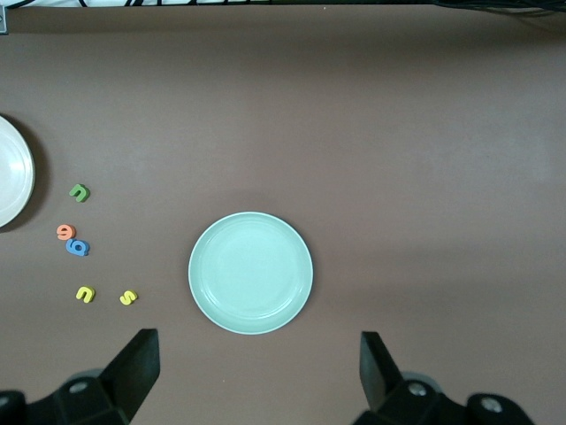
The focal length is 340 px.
Do you have the green plate in sight? Return a boolean.
True
